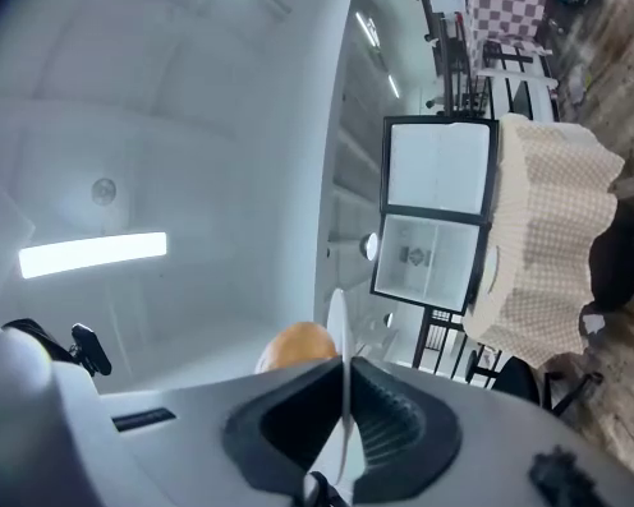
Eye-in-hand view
From this vantage point, how far off is point column 317, row 263? -> Roughly 2.10 metres
What distance is point column 309, row 203 from the camera at? -> Roughly 2.06 metres
Along the viewing direction, how far away is point column 477, row 197? -> Roughly 0.55 metres
Where along the depth axis is point column 275, row 92, counting from the camera? -> Roughly 2.24 metres
